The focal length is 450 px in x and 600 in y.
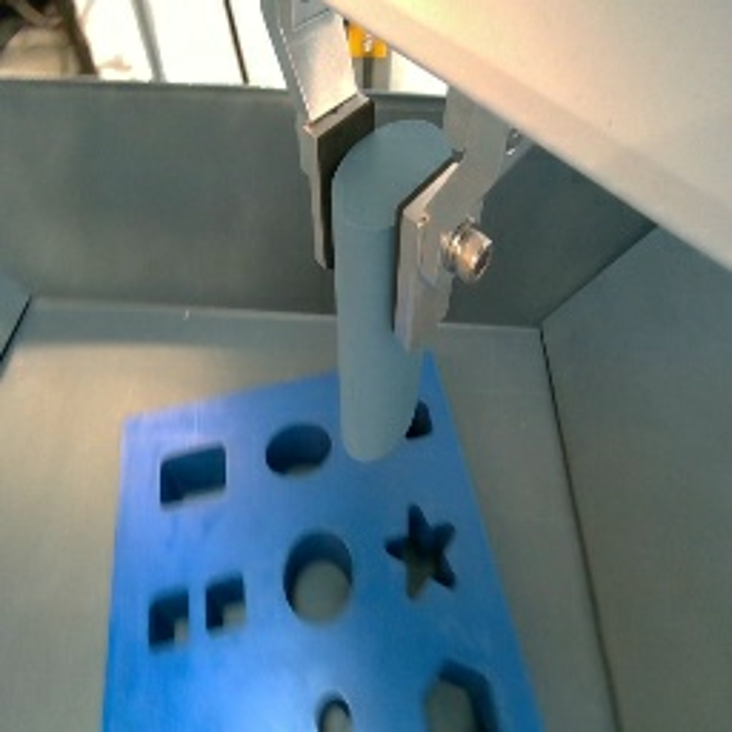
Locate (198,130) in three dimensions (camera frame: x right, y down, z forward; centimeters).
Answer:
(-12.4, -13.8, 34.6)

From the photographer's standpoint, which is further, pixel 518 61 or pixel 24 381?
pixel 24 381

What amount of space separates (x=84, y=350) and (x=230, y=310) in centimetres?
13.1

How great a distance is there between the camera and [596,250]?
379mm

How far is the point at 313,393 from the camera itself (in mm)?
328

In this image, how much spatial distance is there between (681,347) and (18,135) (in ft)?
1.691

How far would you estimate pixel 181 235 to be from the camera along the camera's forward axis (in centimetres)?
39.0

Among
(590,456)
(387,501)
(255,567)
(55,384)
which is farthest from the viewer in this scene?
(55,384)

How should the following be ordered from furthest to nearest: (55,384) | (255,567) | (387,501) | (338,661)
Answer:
(55,384) > (387,501) > (255,567) > (338,661)

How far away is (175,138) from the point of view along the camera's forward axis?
0.350m

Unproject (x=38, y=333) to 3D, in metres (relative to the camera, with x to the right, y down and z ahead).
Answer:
(-0.294, -0.023, 0.407)

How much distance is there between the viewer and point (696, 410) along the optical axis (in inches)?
11.61

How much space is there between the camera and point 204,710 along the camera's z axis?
0.778ft

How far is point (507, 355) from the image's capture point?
41.0 centimetres

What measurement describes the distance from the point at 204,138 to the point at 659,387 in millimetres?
369

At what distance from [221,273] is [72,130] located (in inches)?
5.46

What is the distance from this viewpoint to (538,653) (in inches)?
11.79

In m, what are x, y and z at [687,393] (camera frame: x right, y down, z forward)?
(0.225, 0.014, 0.302)

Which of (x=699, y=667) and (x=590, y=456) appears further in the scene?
(x=590, y=456)

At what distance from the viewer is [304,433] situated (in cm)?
32.3

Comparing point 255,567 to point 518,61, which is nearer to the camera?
point 518,61

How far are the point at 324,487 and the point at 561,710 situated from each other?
0.187 meters

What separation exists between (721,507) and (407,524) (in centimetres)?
19.2
